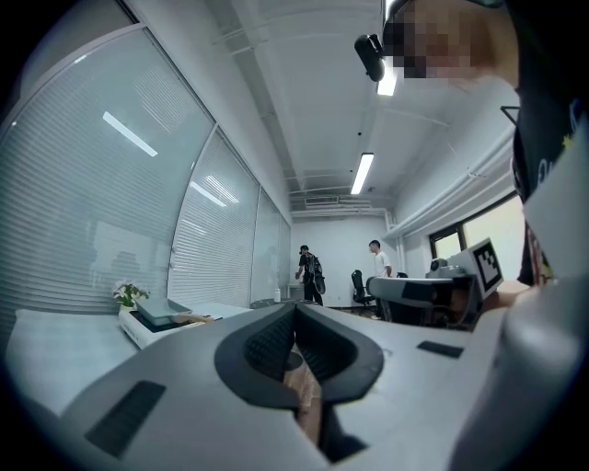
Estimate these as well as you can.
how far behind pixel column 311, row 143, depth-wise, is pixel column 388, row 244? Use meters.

Looks like 1.09 meters.

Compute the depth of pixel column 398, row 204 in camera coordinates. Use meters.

Around 3.44 meters.

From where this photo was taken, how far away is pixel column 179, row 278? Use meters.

Maybe 0.74 meters.

